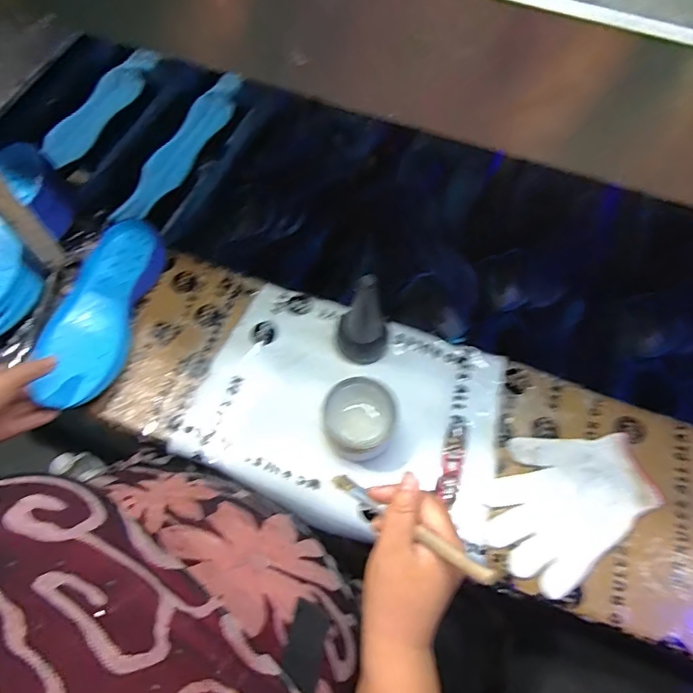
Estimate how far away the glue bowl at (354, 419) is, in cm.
54.8
